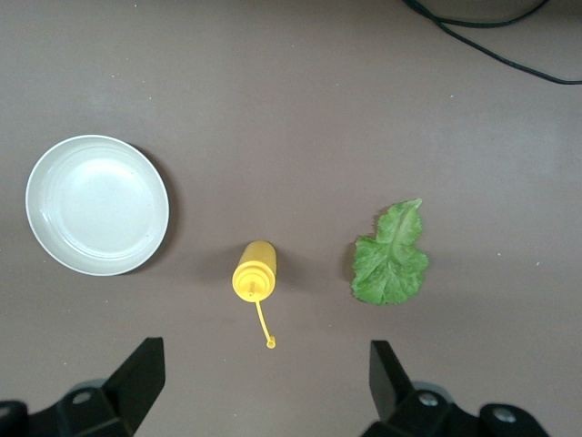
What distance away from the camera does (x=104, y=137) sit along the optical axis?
47.5 cm

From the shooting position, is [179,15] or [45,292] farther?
[45,292]

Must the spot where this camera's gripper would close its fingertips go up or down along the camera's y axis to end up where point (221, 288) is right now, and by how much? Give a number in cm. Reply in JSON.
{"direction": "down", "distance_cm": 4.4}

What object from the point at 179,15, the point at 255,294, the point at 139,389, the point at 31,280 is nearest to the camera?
the point at 139,389

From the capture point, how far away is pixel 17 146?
0.502m

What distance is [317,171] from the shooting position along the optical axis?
1.695ft

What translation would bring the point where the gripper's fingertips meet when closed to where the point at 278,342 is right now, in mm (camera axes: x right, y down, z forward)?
(-12, 132, 387)

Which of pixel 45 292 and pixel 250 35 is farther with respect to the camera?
pixel 45 292

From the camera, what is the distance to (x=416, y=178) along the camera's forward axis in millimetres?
521

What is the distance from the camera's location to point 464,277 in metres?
0.543

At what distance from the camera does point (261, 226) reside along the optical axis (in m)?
0.526

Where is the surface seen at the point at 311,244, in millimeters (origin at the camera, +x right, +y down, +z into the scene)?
(27, 37, 531)

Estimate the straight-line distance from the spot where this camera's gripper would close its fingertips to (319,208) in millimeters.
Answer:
372

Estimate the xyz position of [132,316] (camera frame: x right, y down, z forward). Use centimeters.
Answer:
(-24.8, 14.8, 53.9)

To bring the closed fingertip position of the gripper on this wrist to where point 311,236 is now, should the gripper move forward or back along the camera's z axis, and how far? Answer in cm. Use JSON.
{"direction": "forward", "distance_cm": 36.6}

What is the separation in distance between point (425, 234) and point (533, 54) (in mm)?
300

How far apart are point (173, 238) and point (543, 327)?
1.960ft

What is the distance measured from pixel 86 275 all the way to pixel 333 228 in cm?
38.0

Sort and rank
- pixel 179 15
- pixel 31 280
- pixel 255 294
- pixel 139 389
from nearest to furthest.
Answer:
pixel 139 389 → pixel 255 294 → pixel 179 15 → pixel 31 280

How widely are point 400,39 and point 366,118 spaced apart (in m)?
0.119

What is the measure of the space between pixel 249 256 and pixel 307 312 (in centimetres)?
16.9

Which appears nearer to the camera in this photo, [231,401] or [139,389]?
[139,389]

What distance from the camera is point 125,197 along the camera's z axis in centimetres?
51.1

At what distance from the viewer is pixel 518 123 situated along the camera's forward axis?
514 mm

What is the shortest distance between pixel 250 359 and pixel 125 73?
18.19 inches

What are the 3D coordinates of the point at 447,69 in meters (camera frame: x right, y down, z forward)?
(0.222, -0.216, 0.502)

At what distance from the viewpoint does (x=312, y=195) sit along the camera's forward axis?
0.521m
